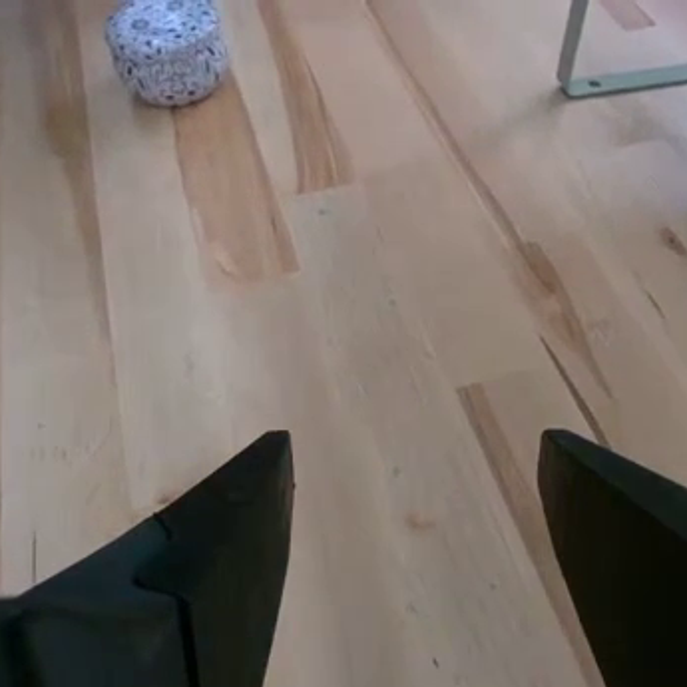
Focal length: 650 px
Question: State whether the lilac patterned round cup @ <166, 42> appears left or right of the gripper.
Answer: left

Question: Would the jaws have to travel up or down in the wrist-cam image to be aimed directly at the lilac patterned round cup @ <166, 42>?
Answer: up

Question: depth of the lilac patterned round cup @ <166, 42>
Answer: ~33.5 cm

